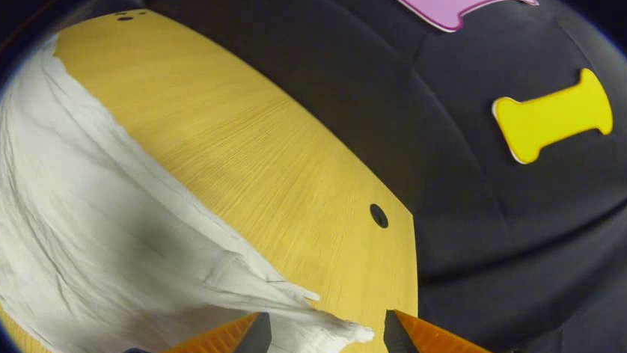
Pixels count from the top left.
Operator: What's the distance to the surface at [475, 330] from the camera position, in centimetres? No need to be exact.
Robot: Its depth is about 39cm.
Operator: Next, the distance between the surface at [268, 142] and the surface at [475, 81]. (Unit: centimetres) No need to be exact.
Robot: The distance is about 34cm.
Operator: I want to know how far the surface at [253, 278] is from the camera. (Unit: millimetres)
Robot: It's 172mm away.
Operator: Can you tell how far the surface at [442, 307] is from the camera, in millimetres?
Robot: It's roughly 464mm from the lens.
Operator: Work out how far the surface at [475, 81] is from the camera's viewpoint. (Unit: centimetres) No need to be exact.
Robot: Around 29cm.
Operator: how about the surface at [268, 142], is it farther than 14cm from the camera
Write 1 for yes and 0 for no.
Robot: 1
